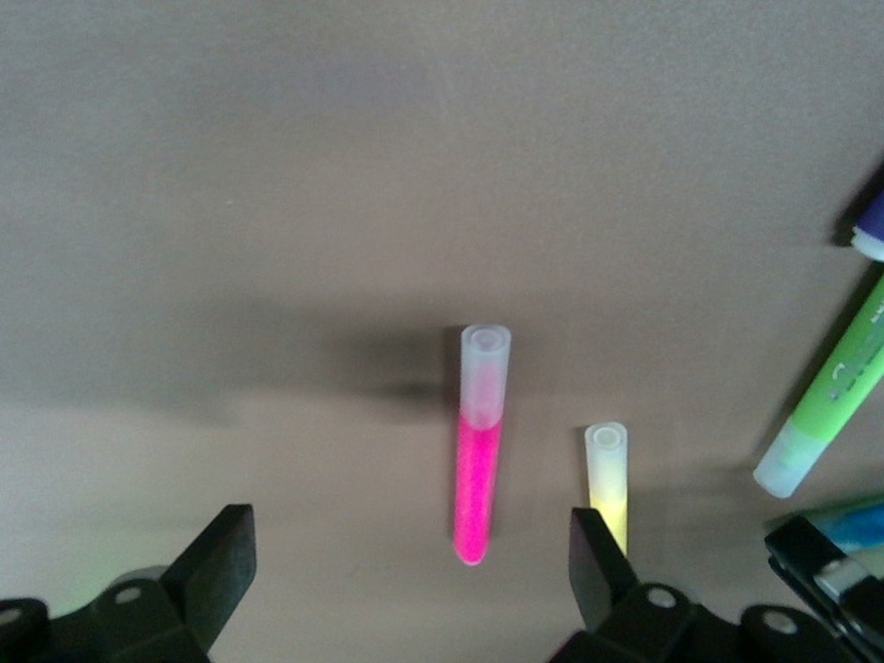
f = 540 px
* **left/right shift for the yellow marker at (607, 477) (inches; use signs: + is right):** 2.9
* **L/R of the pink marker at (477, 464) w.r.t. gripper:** right
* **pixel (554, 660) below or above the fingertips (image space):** below
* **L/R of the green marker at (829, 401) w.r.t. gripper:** right
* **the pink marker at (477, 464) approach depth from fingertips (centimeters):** 3.8
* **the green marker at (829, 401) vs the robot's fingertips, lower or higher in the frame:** higher
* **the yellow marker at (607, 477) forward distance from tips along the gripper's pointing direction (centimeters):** 4.9
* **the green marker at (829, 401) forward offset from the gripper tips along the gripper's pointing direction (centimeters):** 2.6
